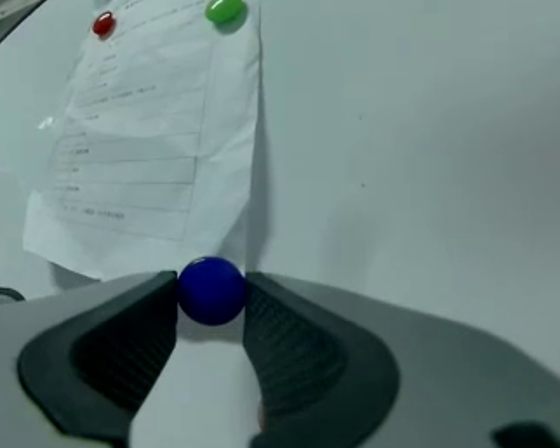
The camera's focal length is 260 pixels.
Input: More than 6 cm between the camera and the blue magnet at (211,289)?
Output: Yep
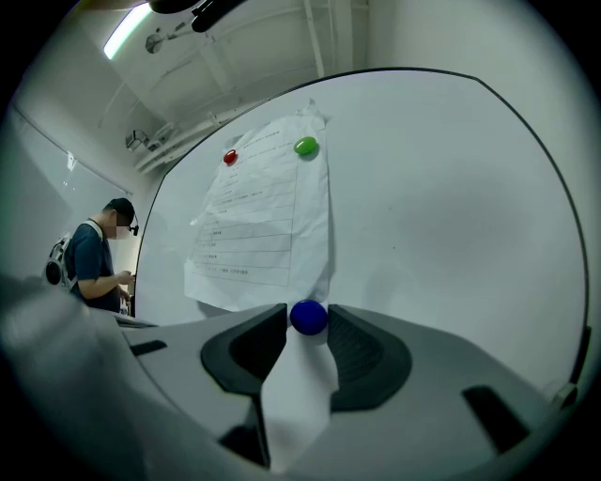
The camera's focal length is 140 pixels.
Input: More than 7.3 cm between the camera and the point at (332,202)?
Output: Yep
